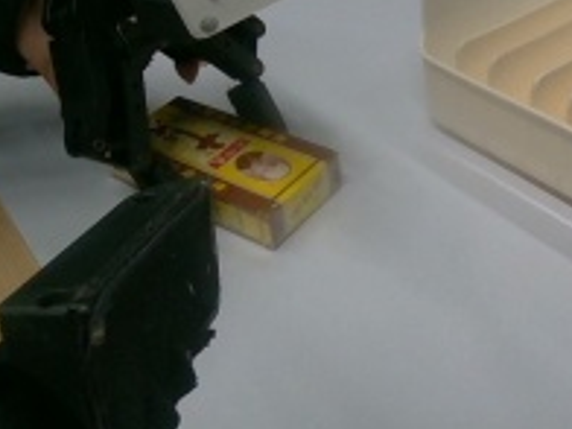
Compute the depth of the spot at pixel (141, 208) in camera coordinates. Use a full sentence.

The spot at pixel (141, 208) has a depth from the camera of 8.6 cm.

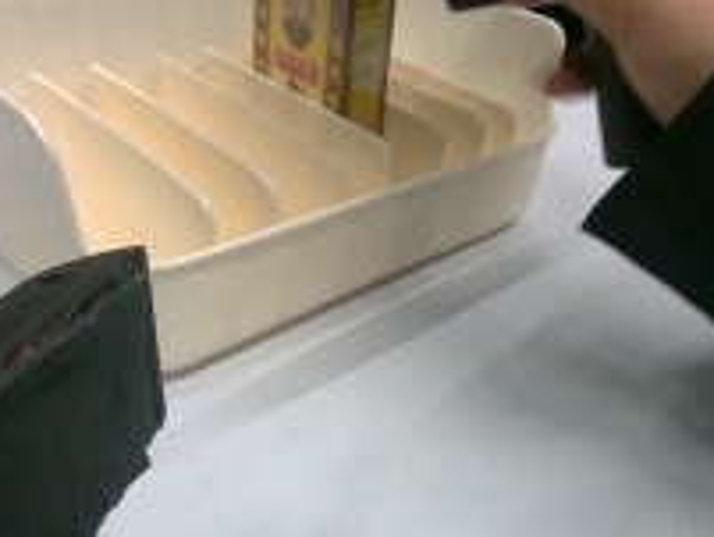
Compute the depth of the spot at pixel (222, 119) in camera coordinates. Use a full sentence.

The spot at pixel (222, 119) has a depth from the camera of 31.5 cm.

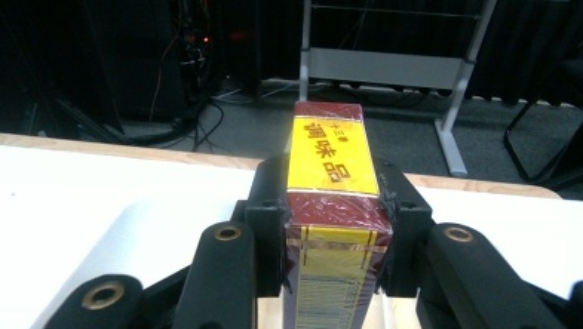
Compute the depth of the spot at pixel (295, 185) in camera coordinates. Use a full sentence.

The spot at pixel (295, 185) has a depth from the camera of 6.9 cm.

